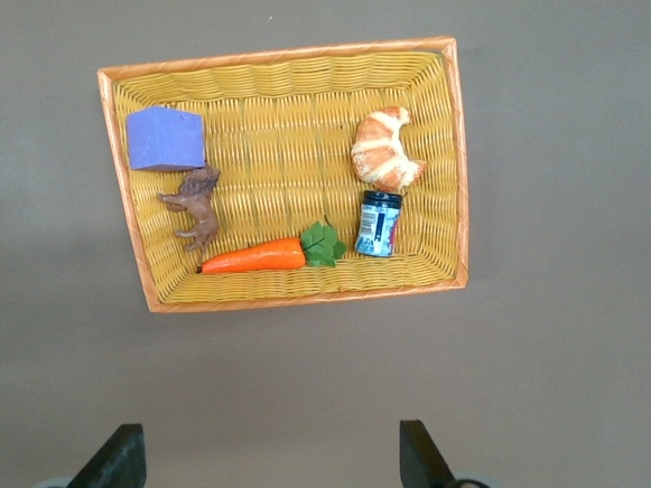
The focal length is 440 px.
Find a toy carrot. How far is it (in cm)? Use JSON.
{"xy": [316, 249], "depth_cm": 54.1}
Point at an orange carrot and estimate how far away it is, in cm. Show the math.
Position in the image: (279, 254)
Opposite edges: (205, 262), (302, 251)
Apparent size = √((302 − 205)² + (262 − 251)²) = 98 px
Actual size ≈ 12.7 cm
Depth = focal length × actual size / apparent size = 440 × 12.7 / 98 = 57.0 cm
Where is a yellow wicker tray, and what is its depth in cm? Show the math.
Position in the image: (281, 111)
Opposite edges: (121, 193), (465, 161)
Apparent size = √((465 − 121)² + (193 − 161)²) = 345 px
Actual size ≈ 39.4 cm
Depth = focal length × actual size / apparent size = 440 × 39.4 / 345 = 50.2 cm
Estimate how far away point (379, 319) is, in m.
0.589
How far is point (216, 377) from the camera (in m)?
0.602
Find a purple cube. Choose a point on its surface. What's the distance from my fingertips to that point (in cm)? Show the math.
Where the fingertips would meet: at (274, 428), depth ≈ 16.4 cm
Purple cube: at (164, 137), depth ≈ 46.2 cm
Forward = object depth − fingertip depth = 46.2 − 16.4 = 29.8 cm
Right of the fingertips ≈ -13.7 cm
Down from the fingertips ≈ -20.2 cm
Distance = √(forward² + right² + down²) = √(29.8² + (-13.7)² + (-20.2)²) = 38.5 cm
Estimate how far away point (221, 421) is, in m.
0.614
